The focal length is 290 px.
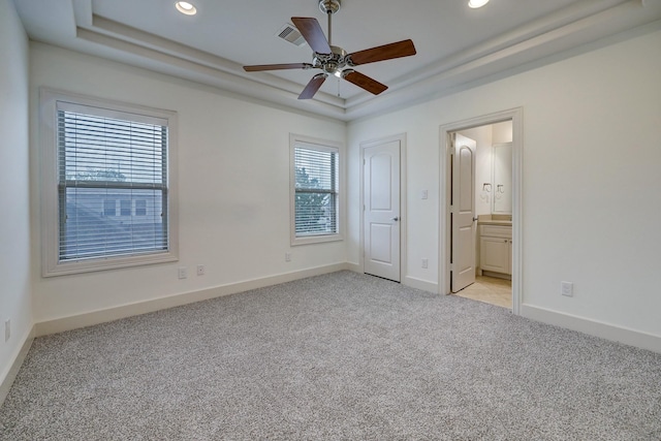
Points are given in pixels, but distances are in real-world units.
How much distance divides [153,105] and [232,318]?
241cm

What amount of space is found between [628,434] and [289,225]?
369cm

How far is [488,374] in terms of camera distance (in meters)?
1.97

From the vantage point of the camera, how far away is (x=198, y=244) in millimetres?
3471

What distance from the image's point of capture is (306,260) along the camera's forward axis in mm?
4539

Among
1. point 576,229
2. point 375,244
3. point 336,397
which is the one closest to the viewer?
point 336,397

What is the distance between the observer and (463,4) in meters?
2.30

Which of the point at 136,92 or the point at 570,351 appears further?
the point at 136,92

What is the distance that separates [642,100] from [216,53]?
3.85 metres

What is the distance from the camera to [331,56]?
2117 millimetres

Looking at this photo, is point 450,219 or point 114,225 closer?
point 114,225

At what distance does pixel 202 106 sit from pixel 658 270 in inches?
181

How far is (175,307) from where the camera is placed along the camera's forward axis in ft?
10.7

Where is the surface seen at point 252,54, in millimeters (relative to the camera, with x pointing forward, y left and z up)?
(3090, 826, 1761)

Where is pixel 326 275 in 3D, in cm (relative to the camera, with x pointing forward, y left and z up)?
(466, 6, -88)

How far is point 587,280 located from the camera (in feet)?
8.60

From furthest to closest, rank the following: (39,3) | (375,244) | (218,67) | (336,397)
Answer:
1. (375,244)
2. (218,67)
3. (39,3)
4. (336,397)

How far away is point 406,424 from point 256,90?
367 cm

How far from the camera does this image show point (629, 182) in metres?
2.39

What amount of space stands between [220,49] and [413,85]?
7.33 ft

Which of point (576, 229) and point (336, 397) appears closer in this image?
point (336, 397)

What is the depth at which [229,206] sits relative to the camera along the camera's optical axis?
371cm

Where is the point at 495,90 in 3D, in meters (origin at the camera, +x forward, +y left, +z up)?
(3.17, -1.79, 1.41)
